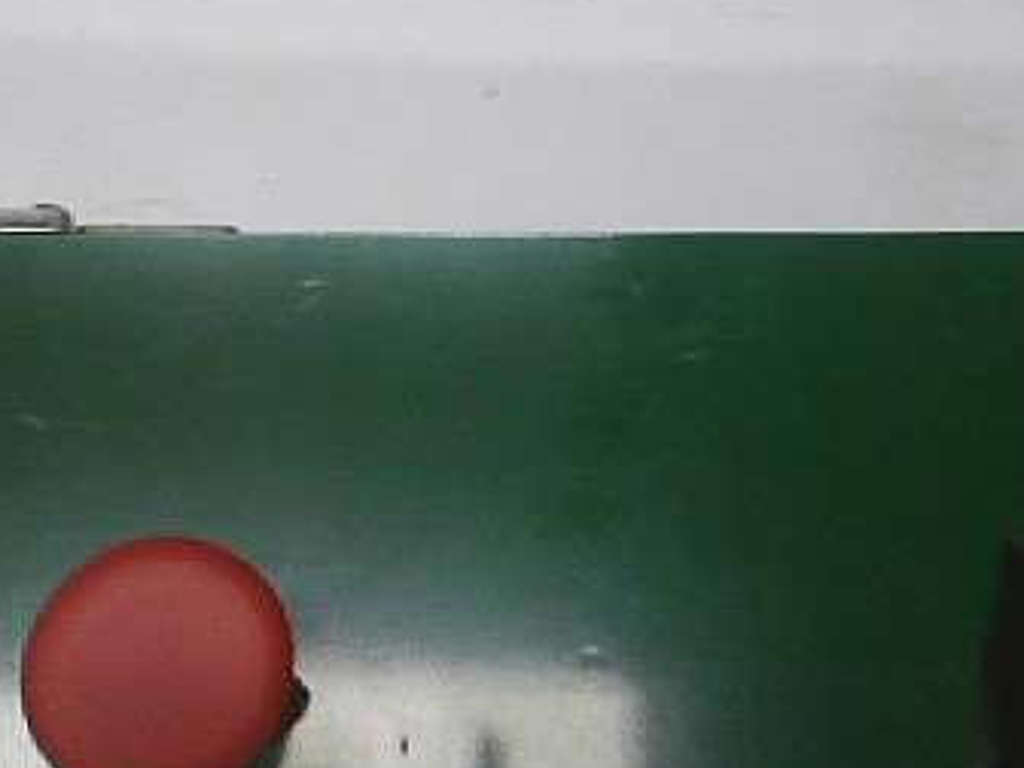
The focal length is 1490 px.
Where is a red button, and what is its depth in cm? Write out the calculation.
Pixel: (160, 650)
Opposite edges: (67, 581), (250, 764)
Size in pixels = √((250 - 67)² + (764 - 581)²) = 259 px
Real size ≈ 3.9 cm
Distance = focal length × real size / size in pixels = 1490 × 3.9 / 259 = 22.4 cm
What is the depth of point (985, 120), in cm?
41.2
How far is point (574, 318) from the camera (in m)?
0.311
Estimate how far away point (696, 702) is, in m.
0.291
